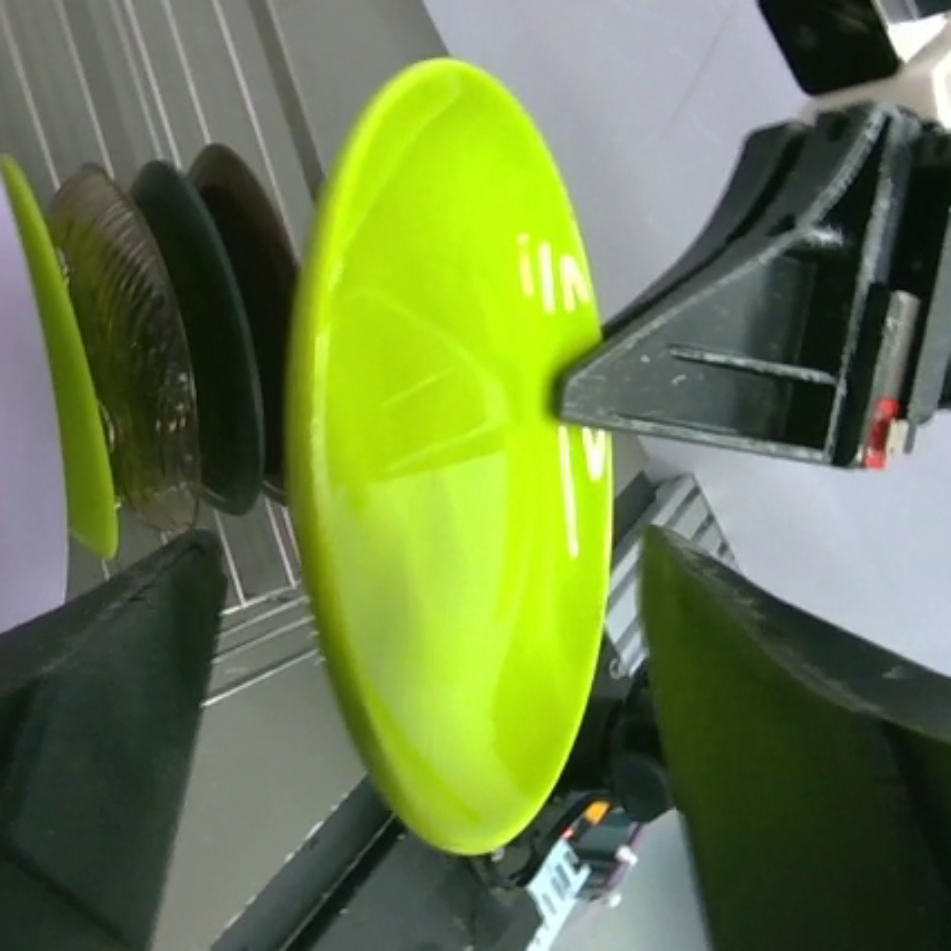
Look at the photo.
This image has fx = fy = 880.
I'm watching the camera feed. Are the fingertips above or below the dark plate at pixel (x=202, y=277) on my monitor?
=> Below.
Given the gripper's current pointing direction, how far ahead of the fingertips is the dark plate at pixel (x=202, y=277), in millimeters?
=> Approximately 162 millimeters.
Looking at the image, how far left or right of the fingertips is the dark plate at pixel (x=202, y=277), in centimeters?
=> Left by 8 centimeters.
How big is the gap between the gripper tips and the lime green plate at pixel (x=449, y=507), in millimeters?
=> Approximately 38 millimeters.
